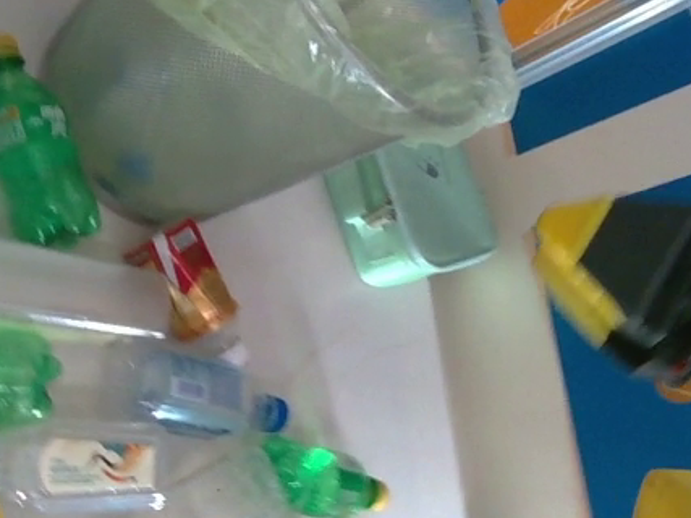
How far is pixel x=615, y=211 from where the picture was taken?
29.1 cm
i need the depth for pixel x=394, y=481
70.6 cm
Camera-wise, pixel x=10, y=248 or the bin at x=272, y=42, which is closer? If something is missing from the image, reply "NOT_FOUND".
the bin at x=272, y=42
